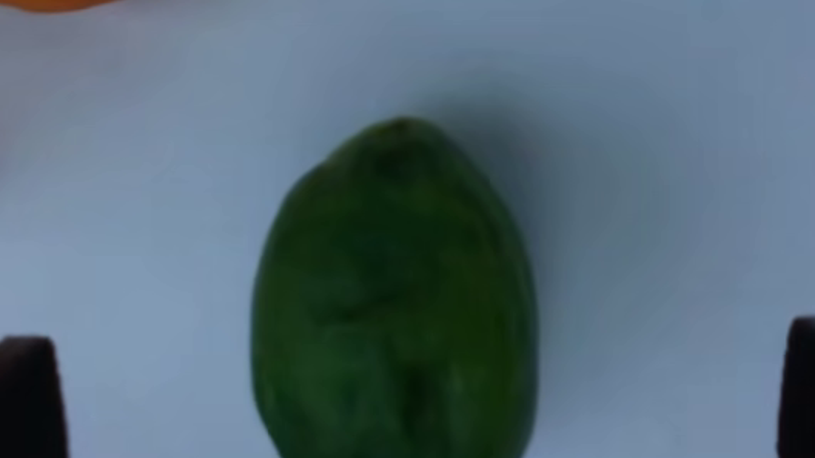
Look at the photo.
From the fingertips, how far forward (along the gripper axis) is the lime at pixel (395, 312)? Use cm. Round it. About 5cm.
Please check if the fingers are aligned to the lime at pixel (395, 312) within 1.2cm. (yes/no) No.
